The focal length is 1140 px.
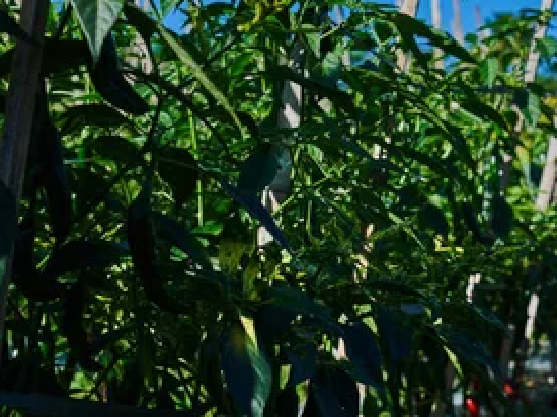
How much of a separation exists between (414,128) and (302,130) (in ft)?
2.98

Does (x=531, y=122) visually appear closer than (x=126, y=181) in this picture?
No

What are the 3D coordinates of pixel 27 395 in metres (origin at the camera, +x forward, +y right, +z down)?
(0.79, -0.17, 0.13)

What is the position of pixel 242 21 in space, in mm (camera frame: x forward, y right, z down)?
(1236, -39, -201)

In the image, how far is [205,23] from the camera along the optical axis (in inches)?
56.7

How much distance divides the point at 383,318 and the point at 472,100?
442 millimetres

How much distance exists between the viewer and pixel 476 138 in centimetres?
231

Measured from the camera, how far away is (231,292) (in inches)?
39.7

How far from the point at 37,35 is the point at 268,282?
0.36 m

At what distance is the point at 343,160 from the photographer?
1.55 metres

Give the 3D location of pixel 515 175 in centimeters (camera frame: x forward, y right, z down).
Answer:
(321, 67, -10)

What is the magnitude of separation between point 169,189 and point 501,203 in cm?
71

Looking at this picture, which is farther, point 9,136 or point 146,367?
point 146,367

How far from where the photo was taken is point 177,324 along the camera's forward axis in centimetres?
110

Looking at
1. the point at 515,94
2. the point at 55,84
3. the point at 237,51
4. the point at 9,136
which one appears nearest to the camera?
the point at 9,136

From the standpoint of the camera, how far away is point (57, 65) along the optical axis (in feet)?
2.87

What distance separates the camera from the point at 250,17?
1.24 metres

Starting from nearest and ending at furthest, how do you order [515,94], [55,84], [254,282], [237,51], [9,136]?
[9,136] < [254,282] < [55,84] < [237,51] < [515,94]

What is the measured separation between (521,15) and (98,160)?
1168 mm

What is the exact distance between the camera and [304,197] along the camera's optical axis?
4.62ft

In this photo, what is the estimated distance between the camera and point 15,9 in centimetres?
135

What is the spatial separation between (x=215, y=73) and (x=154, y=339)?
334mm

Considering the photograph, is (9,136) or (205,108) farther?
(205,108)
